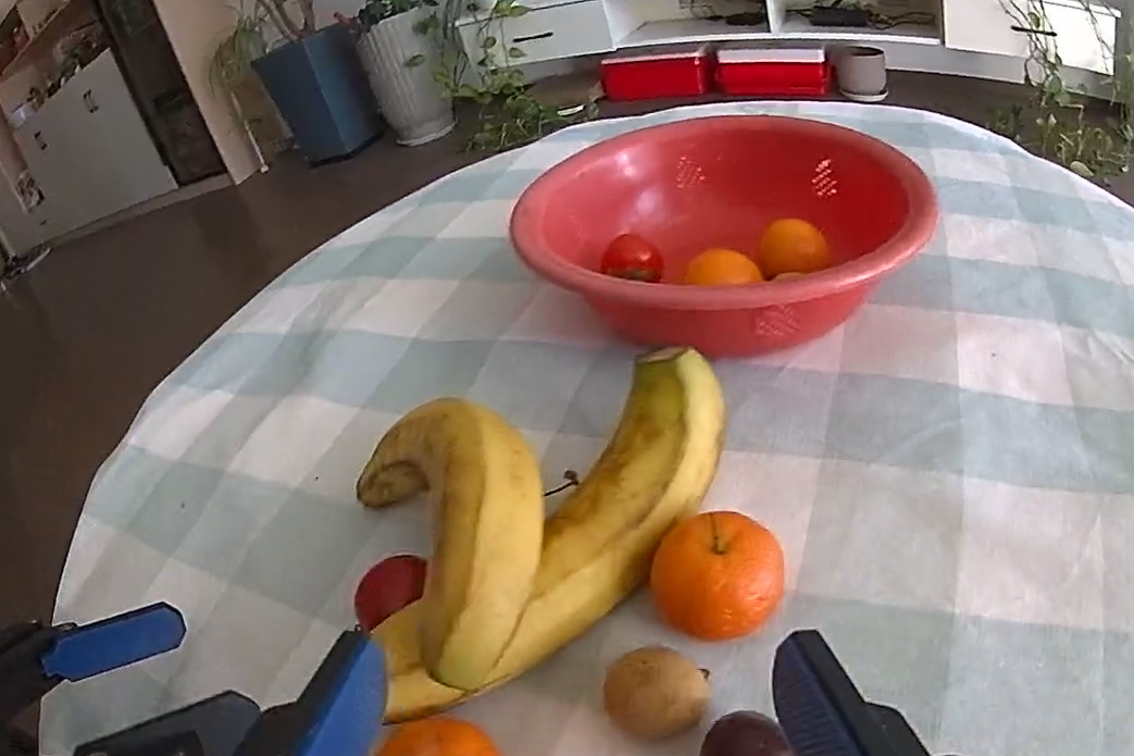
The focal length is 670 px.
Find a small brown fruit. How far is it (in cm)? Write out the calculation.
Pixel: (656, 693)
Endpoints: (602, 694), (711, 694)
Apparent span = 711 - 602 = 109 px
Real span ~ 2.9 cm
Depth = focal length * real span / apparent span = 670 * 2.9 / 109 = 17.8 cm
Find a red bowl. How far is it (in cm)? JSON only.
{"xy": [794, 329], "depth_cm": 24.5}
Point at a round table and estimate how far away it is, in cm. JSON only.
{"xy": [1120, 410], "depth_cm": 20.4}
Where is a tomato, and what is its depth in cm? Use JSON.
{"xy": [389, 590], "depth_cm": 20.2}
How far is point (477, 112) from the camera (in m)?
2.128
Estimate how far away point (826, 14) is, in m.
1.542
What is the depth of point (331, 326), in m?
0.368
